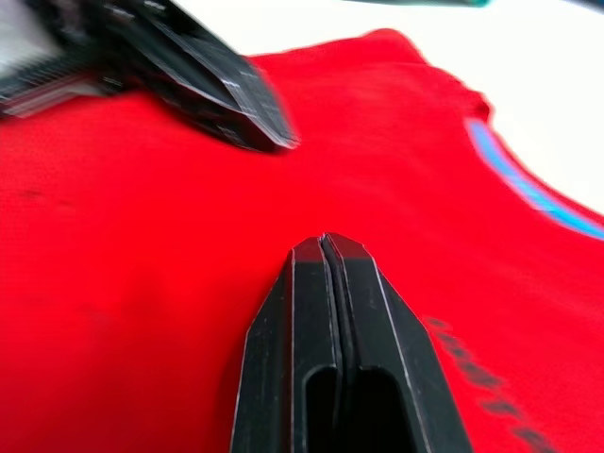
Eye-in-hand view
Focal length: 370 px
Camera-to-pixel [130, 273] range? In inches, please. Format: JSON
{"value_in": 3.6}
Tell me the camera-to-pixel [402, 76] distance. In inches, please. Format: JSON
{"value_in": 7.1}
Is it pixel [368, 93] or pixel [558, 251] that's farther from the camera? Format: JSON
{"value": "pixel [368, 93]"}
